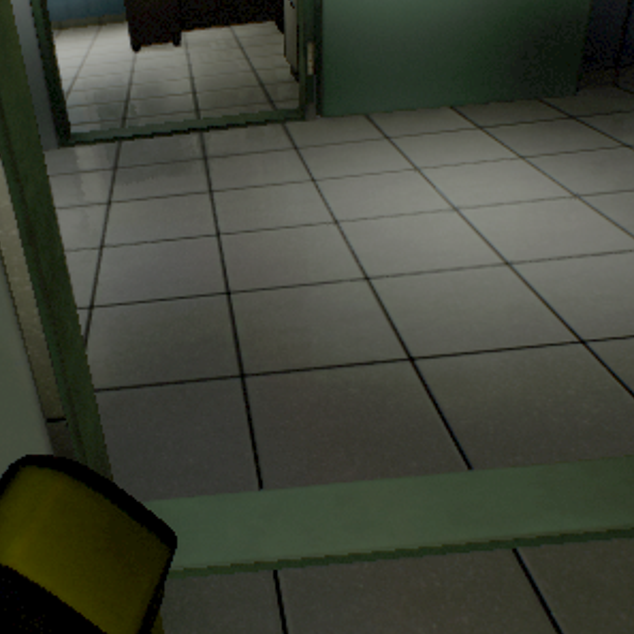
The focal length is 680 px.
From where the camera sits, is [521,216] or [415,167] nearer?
[521,216]

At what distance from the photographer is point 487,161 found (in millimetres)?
3511

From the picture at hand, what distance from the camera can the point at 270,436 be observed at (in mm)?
1826

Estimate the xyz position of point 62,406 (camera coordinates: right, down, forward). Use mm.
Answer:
(-453, 159, 1154)

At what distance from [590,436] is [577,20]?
2.99 m

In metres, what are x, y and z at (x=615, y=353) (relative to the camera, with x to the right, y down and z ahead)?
(0.82, 0.10, 2.17)

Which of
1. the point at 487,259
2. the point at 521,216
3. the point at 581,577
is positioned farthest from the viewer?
the point at 521,216

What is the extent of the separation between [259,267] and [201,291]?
10.4 inches

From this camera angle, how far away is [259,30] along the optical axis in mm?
6936

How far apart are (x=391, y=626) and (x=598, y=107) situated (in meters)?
3.57

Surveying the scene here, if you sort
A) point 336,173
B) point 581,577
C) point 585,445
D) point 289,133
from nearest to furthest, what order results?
point 581,577, point 585,445, point 336,173, point 289,133

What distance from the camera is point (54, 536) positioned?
0.90 meters

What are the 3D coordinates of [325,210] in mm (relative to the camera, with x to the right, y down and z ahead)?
(14, -475, 3063)

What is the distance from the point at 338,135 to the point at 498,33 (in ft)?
3.37

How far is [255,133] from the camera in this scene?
4041mm

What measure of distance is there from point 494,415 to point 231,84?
154 inches

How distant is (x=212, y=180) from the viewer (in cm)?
341

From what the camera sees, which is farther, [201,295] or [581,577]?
[201,295]

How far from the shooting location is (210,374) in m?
2.05

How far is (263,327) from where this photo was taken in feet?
7.44

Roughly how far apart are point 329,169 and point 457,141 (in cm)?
74

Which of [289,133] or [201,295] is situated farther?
[289,133]

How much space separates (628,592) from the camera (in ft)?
4.88
